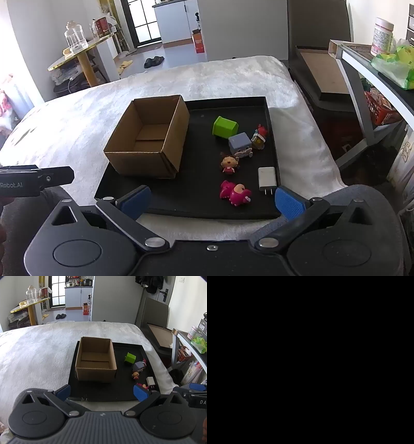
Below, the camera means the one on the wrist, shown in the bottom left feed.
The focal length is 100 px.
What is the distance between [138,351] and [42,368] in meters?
0.562

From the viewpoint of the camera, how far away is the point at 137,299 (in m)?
1.440

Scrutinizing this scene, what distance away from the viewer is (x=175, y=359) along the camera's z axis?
1.984 ft

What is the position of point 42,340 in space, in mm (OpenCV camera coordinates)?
(-433, -159, 585)

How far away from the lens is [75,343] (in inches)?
22.97

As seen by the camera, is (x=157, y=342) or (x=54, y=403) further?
(x=157, y=342)

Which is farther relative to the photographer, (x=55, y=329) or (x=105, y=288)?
(x=105, y=288)

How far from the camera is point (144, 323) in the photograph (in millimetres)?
872

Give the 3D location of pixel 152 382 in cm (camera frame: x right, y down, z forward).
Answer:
(23.6, 9.5, 41.0)

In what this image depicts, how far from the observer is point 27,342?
0.559 meters

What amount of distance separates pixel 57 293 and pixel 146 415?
364.7 cm

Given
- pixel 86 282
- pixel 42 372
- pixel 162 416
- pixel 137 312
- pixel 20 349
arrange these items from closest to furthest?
pixel 162 416 < pixel 42 372 < pixel 20 349 < pixel 137 312 < pixel 86 282

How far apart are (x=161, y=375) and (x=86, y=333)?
1.909 feet

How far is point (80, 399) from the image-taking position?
13.02 inches

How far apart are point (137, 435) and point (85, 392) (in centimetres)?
34.3

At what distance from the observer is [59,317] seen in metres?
1.933

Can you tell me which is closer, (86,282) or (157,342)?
(157,342)

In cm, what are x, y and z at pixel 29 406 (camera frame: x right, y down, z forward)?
(-5.8, 3.5, 5.4)

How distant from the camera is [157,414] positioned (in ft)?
0.173

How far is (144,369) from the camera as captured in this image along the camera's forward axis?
0.478m

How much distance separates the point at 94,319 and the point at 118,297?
1.972 ft

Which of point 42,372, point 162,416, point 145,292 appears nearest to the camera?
point 162,416

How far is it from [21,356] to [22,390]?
10.25 inches
